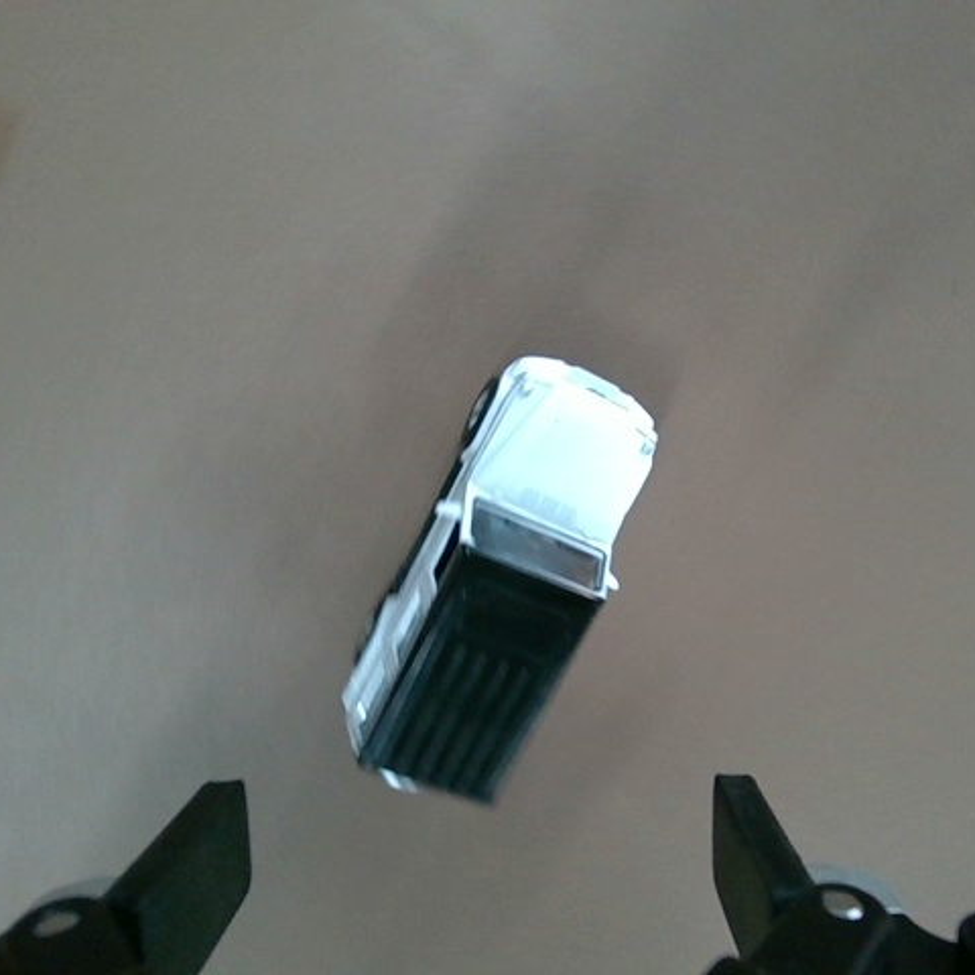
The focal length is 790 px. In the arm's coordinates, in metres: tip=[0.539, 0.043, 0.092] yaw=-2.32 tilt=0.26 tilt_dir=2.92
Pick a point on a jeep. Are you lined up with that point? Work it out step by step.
Jeep: pixel (498, 590)
Where the gripper would land: (469, 666)
Error right in the image ~ 0.009 m
Error up in the image ~ 0.022 m
Image right, in the arm's axes = (cos(yaw), sin(yaw)) = (cos(-2.32), sin(-2.32)) = (-0.681, -0.732)
Image up, in the arm's axes = (-sin(yaw), cos(yaw)) = (0.732, -0.681)
Move = error right * image right + error up * image up = 0.009 * (-0.681, -0.732) + 0.022 * (0.732, -0.681) = (0.010, -0.022) m
New position = tip + move = (0.539, 0.043) + (0.010, -0.022) = (0.549, 0.021) m
Length of the move = sqrt(0.010**2 + (-0.022)**2) = 0.024 m
Lined up (within 0.02 m)? 0.024 >= 0.02, so no
